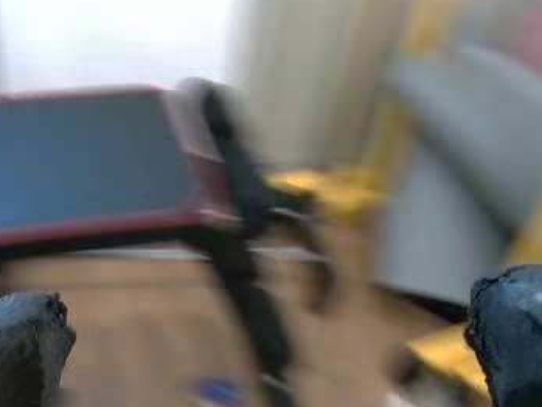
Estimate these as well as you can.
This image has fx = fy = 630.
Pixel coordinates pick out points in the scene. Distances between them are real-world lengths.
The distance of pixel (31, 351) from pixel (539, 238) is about 98.2 cm.
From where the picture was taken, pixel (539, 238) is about 97.0 cm away.
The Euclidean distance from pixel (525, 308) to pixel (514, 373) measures 0.9 cm.
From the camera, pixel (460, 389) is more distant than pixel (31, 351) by 96.2 cm.
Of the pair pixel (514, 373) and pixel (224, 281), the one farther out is pixel (224, 281).
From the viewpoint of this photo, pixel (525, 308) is 9.0 cm away.
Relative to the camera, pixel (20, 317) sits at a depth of 8.4 cm.
